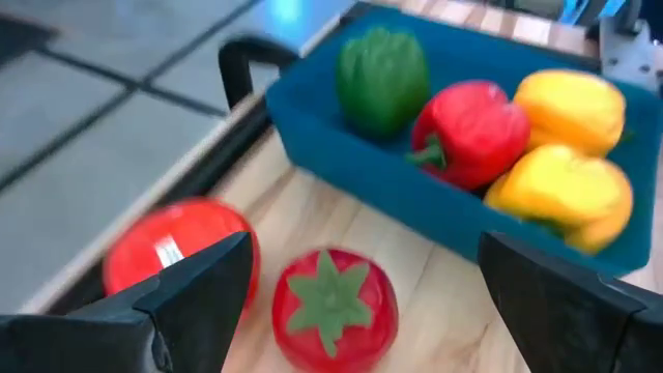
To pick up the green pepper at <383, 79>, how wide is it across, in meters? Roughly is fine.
0.08
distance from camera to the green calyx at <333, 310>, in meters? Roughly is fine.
0.15
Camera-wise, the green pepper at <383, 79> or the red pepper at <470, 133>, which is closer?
red pepper
